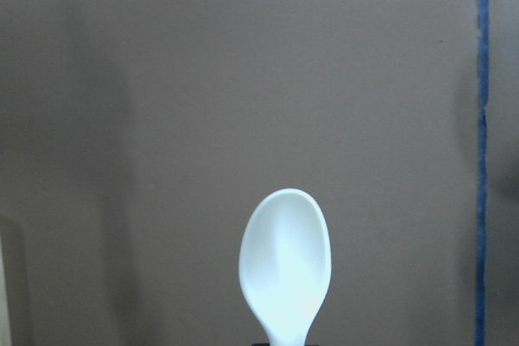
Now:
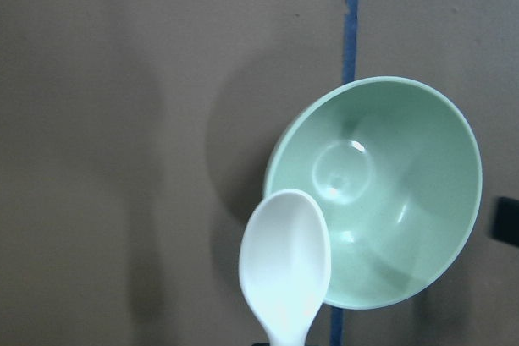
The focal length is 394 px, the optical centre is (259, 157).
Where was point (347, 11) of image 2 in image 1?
[480, 34]
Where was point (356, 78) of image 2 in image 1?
[489, 90]
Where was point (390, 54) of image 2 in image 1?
[516, 68]
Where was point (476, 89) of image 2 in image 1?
out of view
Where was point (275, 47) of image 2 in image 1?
[424, 70]
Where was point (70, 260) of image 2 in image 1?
hidden
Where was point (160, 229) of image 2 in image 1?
[337, 231]
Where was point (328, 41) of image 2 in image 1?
[466, 61]
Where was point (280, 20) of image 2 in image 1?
[427, 47]
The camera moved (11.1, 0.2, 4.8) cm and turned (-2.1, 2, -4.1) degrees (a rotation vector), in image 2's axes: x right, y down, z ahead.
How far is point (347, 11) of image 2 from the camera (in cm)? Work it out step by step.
Same point in image 1: (480, 34)
Lens distortion: small
With the camera's turn undone = (480, 34) rotated by (2.1, -2, 4.1) degrees = (473, 36)
Shift in x = 473 - 347 = 126 px
Pixels from centre = 473 - 259 = 214 px
Depth = (focal length * move right - pixels from centre * move ahead) / shift = (394 * 11.1 - 214 * 4.8) / 126 = (4373.4 - 1027.2) / 126 = 3346.2 / 126 = 26.6 cm
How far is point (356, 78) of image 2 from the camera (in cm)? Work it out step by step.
Same point in image 1: (489, 90)
Lens distortion: small
With the camera's turn undone = (489, 90) rotated by (2.1, -2, 4.1) degrees = (477, 92)
Shift in x = 477 - 356 = 121 px
Pixels from centre = 477 - 259 = 218 px
Depth = (focal length * move right - pixels from centre * move ahead) / shift = (394 * 11.1 - 218 * 4.8) / 121 = (4373.4 - 1046.4) / 121 = 3327 / 121 = 27.5 cm
